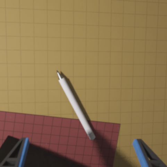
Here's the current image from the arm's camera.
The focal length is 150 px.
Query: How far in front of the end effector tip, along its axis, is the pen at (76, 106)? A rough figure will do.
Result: Along where the gripper points, the separation between its tips and the pen at (76, 106) is 7 cm.
